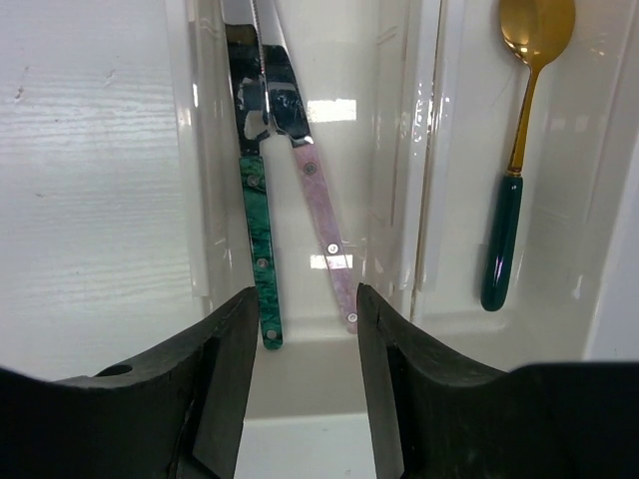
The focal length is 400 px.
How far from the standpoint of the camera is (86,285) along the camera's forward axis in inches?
8.74

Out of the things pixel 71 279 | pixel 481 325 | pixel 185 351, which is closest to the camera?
pixel 185 351

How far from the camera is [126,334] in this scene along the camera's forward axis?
0.770 feet

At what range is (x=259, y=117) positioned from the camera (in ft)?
0.64

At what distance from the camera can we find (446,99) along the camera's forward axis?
0.15m

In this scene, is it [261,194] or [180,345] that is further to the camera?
[261,194]

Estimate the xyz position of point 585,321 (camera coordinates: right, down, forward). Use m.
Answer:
(0.136, 0.041, 0.201)

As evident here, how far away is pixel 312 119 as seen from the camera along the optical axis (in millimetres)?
203

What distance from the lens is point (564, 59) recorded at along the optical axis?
7.97 inches

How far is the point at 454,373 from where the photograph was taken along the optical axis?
0.227 ft

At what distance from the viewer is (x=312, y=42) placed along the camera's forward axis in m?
0.19

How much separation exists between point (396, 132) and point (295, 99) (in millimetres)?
56

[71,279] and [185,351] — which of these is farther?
[71,279]

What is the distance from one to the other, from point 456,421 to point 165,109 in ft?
0.65

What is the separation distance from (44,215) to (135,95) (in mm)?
81

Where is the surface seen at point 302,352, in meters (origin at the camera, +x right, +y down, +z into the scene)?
(-0.012, 0.067, 0.239)

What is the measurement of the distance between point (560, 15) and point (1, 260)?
0.32m

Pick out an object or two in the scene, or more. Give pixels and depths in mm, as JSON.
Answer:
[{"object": "gold spoon", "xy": [519, 131], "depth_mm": 210}, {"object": "green-handled knife", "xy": [258, 240], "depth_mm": 213}, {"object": "pink-handled knife", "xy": [324, 235], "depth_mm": 222}]
